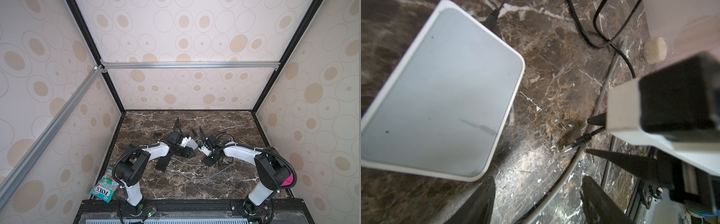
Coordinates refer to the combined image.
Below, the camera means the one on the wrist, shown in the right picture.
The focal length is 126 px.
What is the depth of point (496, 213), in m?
0.12
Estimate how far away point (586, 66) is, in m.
0.21
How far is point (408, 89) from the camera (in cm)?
7.2
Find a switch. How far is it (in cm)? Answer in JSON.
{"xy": [438, 93], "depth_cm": 8.0}
